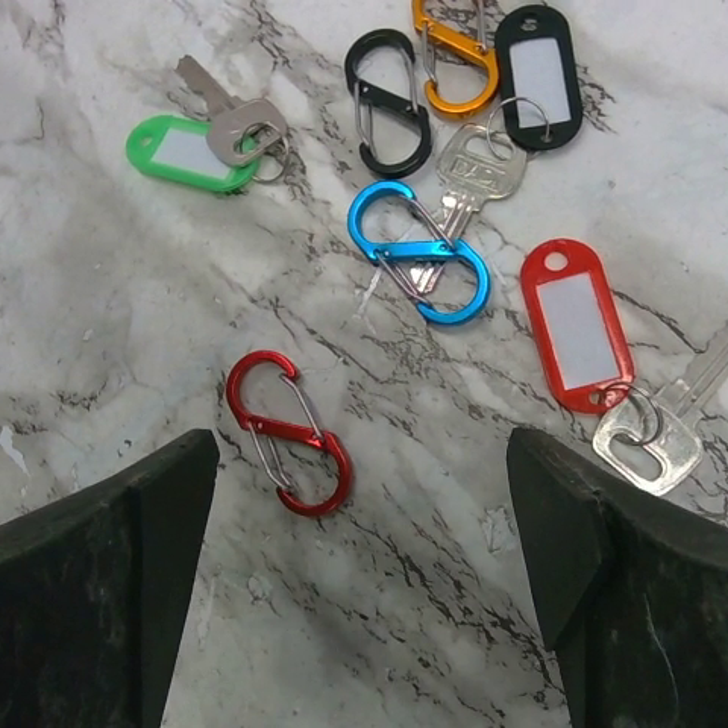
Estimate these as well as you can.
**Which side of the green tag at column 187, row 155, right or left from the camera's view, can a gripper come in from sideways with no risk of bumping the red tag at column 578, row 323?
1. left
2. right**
1. left

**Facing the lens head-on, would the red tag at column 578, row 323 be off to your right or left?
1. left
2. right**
1. left

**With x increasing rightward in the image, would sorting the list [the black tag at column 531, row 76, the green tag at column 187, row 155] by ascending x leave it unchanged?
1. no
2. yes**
1. no

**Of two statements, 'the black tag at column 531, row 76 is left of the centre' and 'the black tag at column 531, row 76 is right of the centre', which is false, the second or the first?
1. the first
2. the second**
1. the first

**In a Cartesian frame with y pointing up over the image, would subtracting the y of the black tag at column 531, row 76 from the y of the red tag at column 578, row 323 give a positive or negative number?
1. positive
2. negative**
2. negative

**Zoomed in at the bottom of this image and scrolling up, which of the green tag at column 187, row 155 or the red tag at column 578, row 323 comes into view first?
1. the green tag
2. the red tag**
2. the red tag

